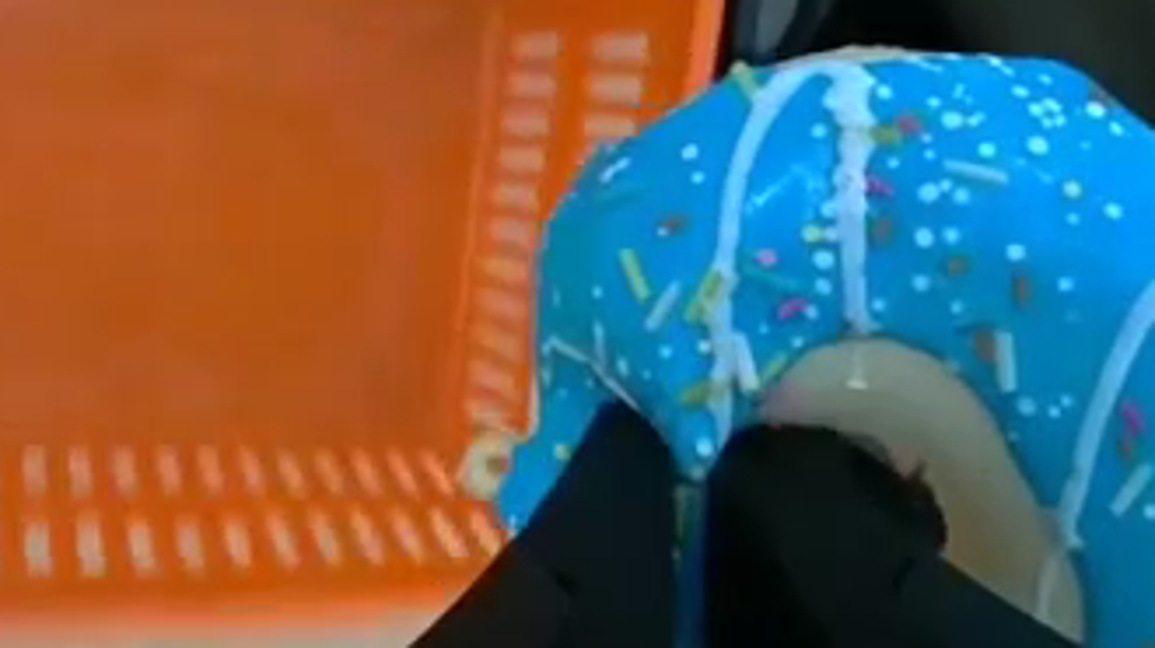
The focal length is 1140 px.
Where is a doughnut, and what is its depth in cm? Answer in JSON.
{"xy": [901, 250], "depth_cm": 9.7}
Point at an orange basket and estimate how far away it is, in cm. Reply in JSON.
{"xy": [40, 89], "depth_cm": 19.0}
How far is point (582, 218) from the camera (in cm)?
10.4
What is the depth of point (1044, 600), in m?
0.096
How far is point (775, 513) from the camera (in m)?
0.081
